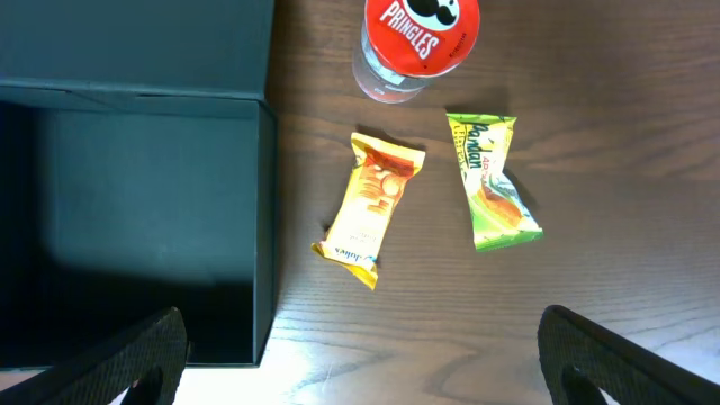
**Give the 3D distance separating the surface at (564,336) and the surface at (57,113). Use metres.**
0.372 m.

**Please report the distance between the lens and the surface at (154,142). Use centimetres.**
30.2 cm.

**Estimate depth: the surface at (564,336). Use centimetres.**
8.2 cm.

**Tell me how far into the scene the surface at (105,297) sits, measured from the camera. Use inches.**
12.1 in.

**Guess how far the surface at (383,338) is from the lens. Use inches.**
13.3 in.

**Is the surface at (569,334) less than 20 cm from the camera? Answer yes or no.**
Yes.

